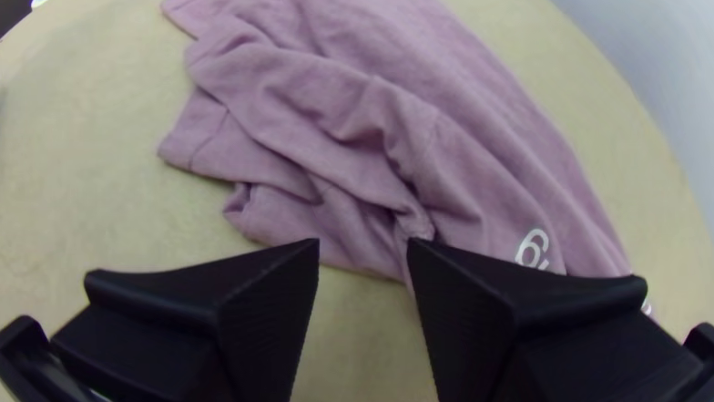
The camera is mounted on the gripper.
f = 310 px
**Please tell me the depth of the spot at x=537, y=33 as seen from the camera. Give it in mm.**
230

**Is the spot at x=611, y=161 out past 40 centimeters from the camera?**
no

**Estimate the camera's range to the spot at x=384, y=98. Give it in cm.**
12.7

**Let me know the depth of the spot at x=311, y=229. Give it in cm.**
13.1

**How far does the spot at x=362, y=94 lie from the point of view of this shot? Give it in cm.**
12.9

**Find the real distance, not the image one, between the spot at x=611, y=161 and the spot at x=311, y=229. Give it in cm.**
22.5

